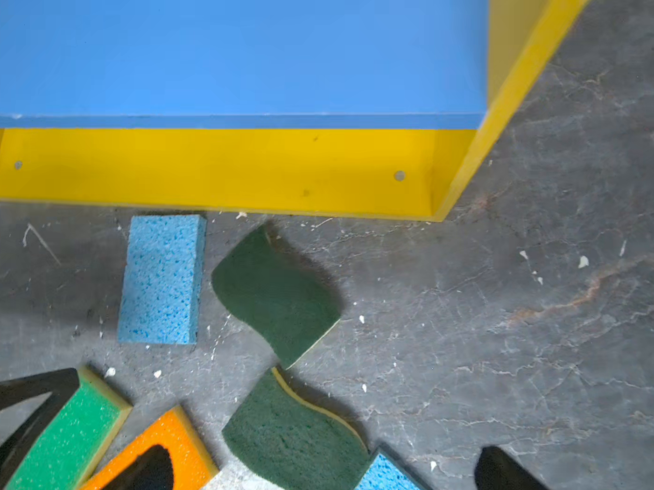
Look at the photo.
To switch this shot from landscape to portrait, suppose you rotate it a quarter turn to the right, clockwise. Would the orange sponge at pixel <172, 432> then sit above or below the green sponge at pixel <290, 440>?
above

If a cloth is pulled across the picture starting from the left edge, which gets covered first: the light blue sponge at pixel <165, 249> or the green sponge at pixel <290, 440>?
the light blue sponge

Scanning this photo from bottom to top, which of the orange sponge at pixel <172, 432> or the light blue sponge at pixel <165, 249> do you reach last?
the light blue sponge

